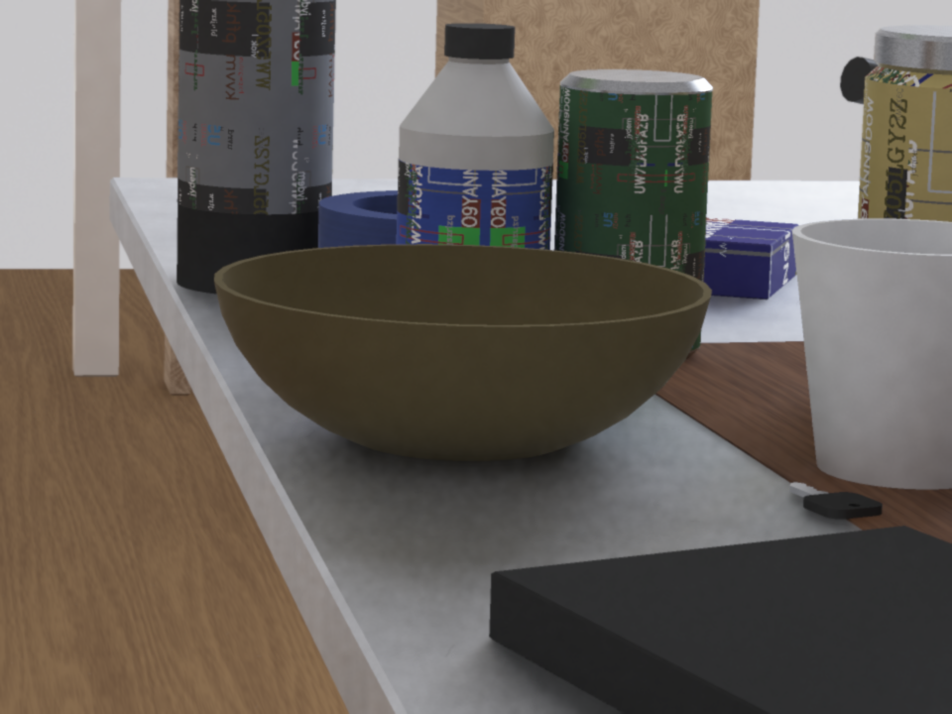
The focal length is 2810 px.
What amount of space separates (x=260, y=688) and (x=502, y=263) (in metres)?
1.856

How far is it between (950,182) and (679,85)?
138 mm

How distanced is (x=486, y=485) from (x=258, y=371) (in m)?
0.101

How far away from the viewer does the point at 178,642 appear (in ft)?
10.163

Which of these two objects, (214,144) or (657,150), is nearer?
(657,150)

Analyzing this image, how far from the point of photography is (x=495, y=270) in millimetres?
1143

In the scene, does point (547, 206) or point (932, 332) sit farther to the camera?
point (547, 206)

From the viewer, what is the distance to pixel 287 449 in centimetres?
103.7

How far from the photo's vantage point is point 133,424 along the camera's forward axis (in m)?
4.177

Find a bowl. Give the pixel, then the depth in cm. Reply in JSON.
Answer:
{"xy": [461, 366], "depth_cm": 97.1}

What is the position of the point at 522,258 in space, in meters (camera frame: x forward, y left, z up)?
(1.141, -0.019, 0.040)

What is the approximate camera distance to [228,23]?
1.338m

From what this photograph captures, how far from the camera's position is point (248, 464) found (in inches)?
41.82

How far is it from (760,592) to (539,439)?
0.762 ft

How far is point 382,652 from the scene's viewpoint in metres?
0.790

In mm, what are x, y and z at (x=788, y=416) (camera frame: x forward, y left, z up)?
(1119, -124, -23)

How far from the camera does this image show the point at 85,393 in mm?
4392

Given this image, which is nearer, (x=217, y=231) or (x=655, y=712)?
(x=655, y=712)
